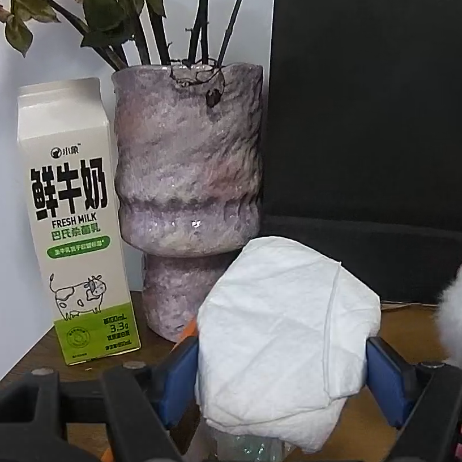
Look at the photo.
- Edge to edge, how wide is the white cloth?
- approximately 64 millimetres
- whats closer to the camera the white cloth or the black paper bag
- the white cloth
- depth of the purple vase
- approximately 303 millimetres
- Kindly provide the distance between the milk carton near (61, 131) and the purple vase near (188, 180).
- approximately 104 millimetres
